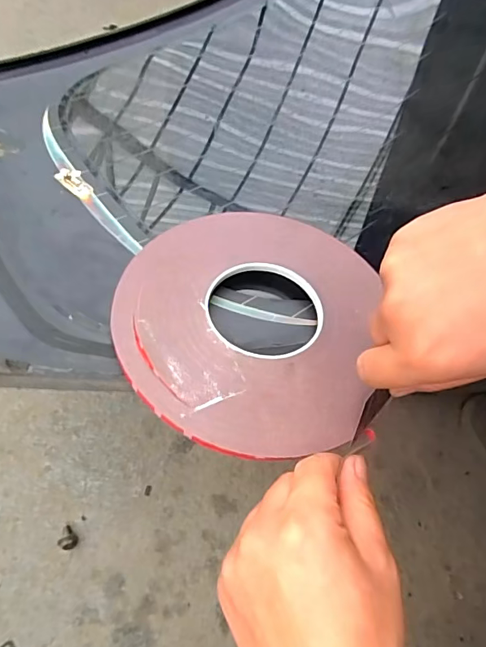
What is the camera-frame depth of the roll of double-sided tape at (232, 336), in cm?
30.2
